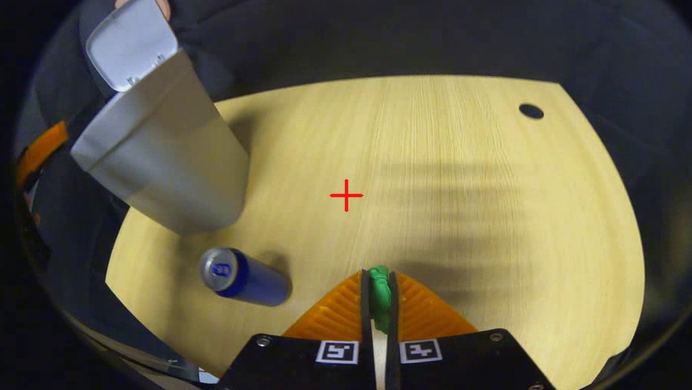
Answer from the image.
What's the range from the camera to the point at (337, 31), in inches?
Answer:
14.5 in
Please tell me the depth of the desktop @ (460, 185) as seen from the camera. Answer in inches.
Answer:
11.3 in
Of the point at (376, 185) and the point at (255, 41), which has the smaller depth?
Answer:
the point at (376, 185)
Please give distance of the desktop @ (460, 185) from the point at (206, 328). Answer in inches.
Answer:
16.4 in
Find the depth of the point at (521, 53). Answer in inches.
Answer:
11.8 in
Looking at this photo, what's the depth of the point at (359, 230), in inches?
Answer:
11.5 in
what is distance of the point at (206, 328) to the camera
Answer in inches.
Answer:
10.5 in
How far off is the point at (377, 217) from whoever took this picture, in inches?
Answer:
11.6 in
